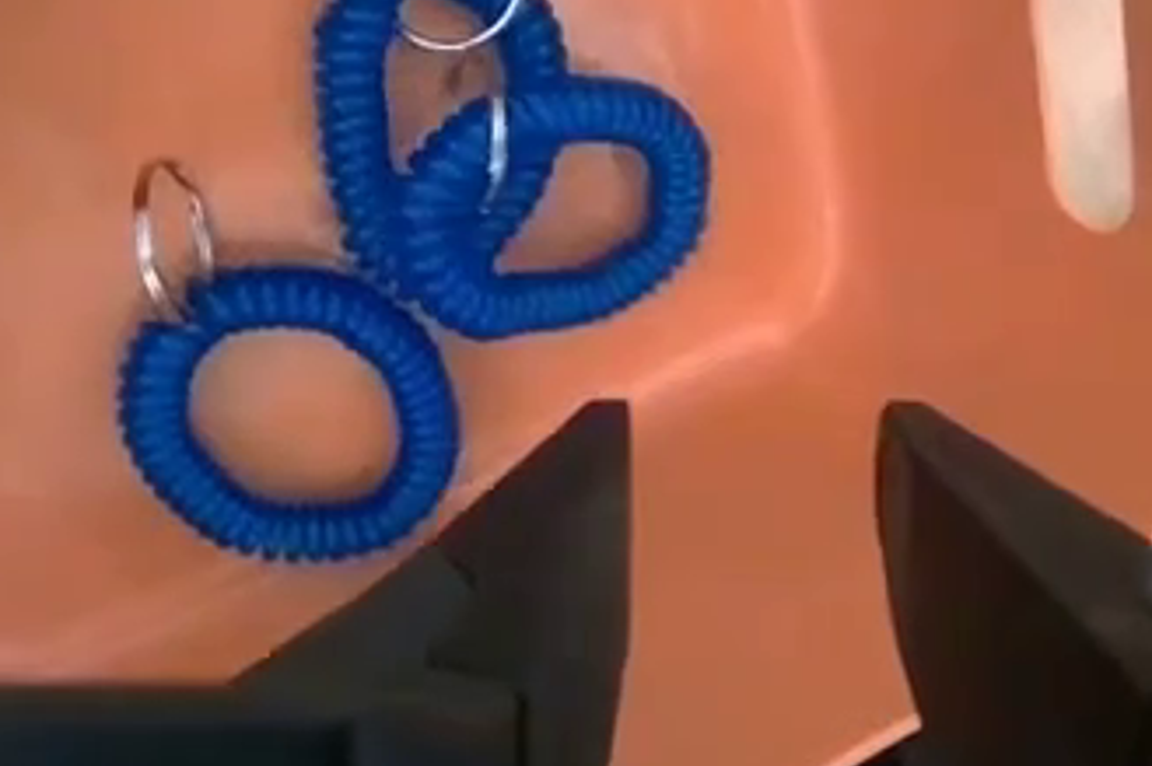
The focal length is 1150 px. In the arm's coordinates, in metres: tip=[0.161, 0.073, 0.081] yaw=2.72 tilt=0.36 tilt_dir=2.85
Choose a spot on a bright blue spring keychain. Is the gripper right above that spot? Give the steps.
Bright blue spring keychain: pixel (432, 215)
Where the gripper would land: (534, 232)
Error right in the image ≈ -0.018 m
Error up in the image ≈ 0.007 m
Image right, in the arm's axes = (cos(yaw), sin(yaw)) = (cos(2.72), sin(2.72)) = (-0.912, 0.409)
Image up, in the arm's axes = (-sin(yaw), cos(yaw)) = (-0.409, -0.912)
Move = error right · image right + error up · image up = -0.018 · (-0.912, 0.409) + 0.007 · (-0.409, -0.912) = (0.014, -0.014) m
Goal = tip + move = (0.161, 0.073) + (0.014, -0.014) = (0.175, 0.059) m
Distance to move = √(0.014² + (-0.014)²) = 0.01980 m
Lined up (within 0.02 m)? 0.01980 < 0.02, so yes
